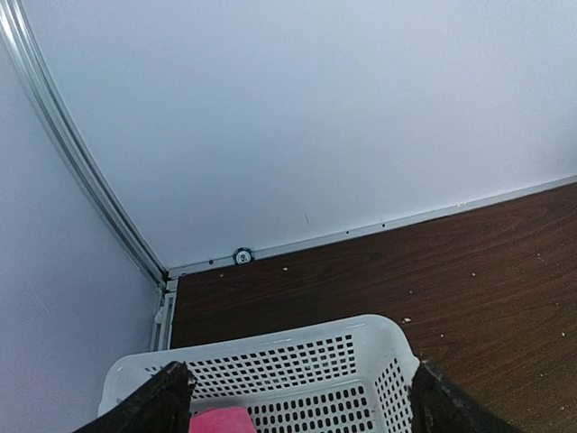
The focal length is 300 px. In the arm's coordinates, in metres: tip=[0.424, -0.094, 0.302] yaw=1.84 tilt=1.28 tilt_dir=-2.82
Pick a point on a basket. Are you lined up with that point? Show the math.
Basket: at (337, 376)
Where the gripper would land if lowered straight down: below the image
Error right in the image ≈ 0.002 m
Error up in the image ≈ 0.099 m
Image right, in the arm's axes = (cos(yaw), sin(yaw)) = (cos(1.84), sin(1.84)) = (-0.266, 0.964)
Image up, in the arm's axes = (-sin(yaw), cos(yaw)) = (-0.964, -0.266)
Move = error right · image right + error up · image up = 0.002 · (-0.266, 0.964) + 0.099 · (-0.964, -0.266) = (-0.096, -0.024) m
New position = tip + move = (0.424, -0.094) + (-0.096, -0.024) = (0.328, -0.118) m
Length of the move = √((-0.096)² + (-0.024)²) = 0.099 m
Lined up (within 0.02 m)? 0.099 ≥ 0.02, so no
